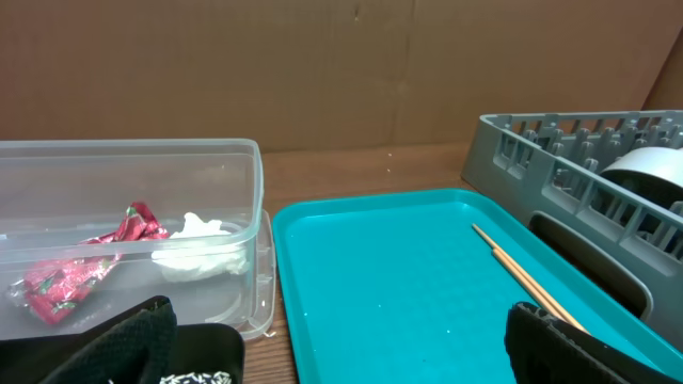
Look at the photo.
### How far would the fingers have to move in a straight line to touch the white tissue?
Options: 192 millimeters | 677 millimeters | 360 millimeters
192 millimeters

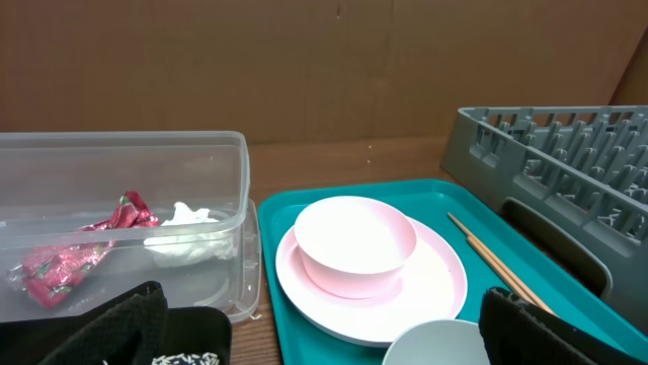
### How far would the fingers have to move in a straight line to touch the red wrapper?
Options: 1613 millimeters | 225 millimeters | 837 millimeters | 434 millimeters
225 millimeters

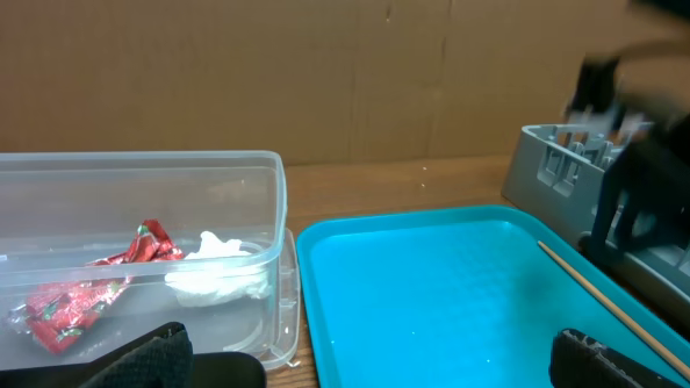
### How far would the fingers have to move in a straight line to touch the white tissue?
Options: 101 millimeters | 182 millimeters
182 millimeters

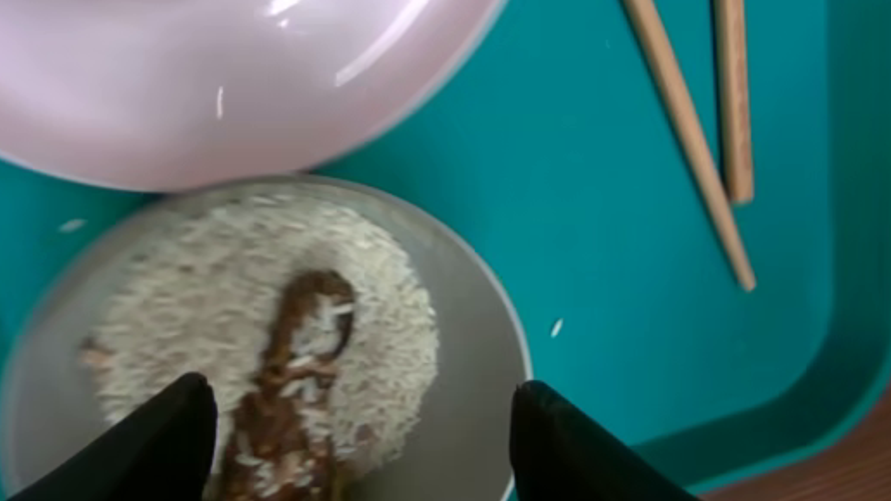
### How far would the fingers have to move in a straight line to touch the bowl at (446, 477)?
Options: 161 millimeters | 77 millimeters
77 millimeters

